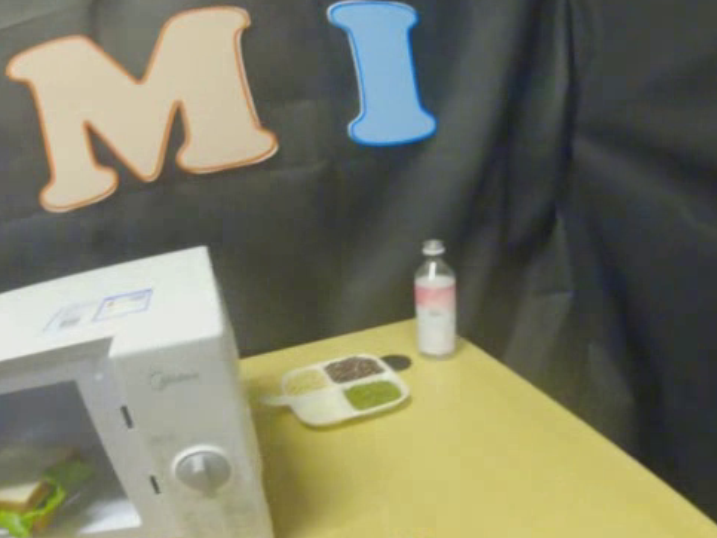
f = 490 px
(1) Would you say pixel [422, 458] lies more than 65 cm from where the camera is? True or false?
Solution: False.
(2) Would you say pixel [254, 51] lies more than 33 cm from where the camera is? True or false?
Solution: True.
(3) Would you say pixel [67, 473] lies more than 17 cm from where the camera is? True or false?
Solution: True.
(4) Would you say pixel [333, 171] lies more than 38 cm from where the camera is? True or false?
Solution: True.
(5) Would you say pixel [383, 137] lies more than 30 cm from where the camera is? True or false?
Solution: True.
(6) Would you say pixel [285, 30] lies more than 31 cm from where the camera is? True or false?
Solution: True.
